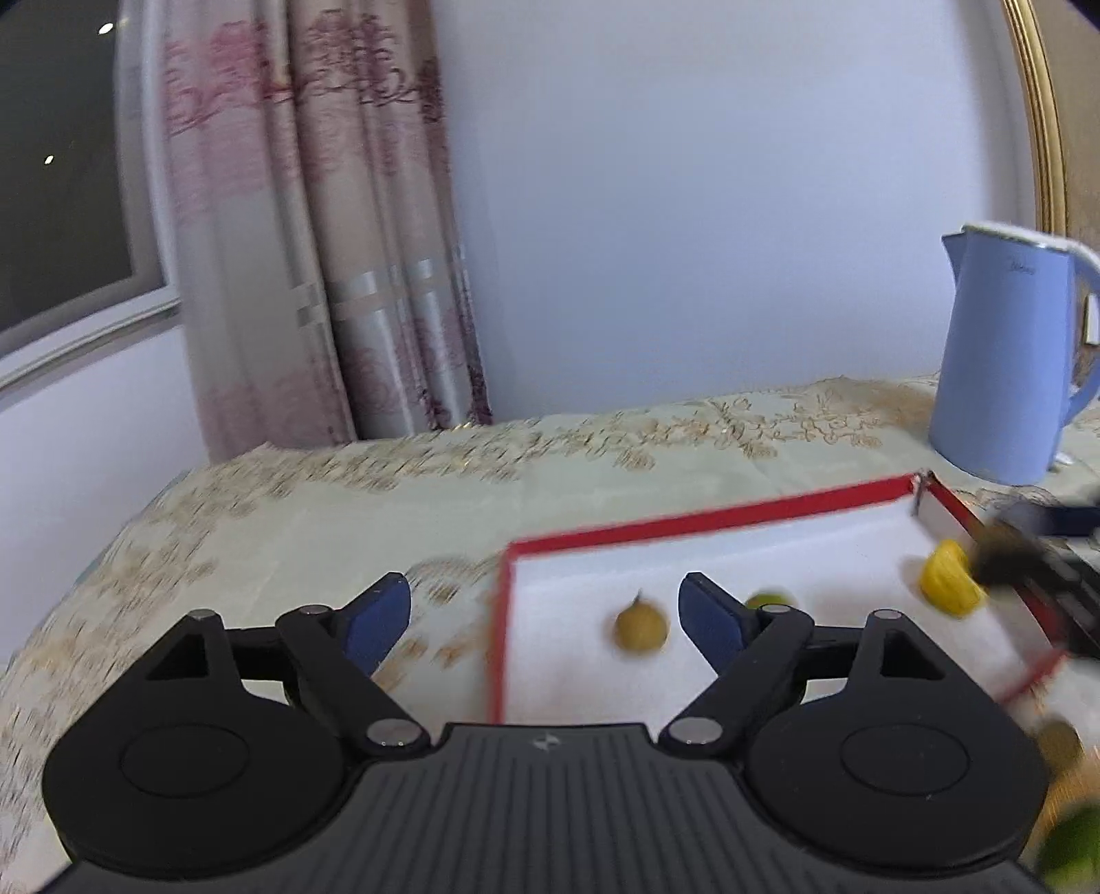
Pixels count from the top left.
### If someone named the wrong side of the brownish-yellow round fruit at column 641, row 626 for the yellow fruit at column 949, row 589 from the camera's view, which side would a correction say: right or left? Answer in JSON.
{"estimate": "right"}

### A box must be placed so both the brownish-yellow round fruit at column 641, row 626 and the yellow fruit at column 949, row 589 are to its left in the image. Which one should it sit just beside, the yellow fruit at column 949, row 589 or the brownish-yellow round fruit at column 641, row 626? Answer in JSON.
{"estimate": "the yellow fruit"}

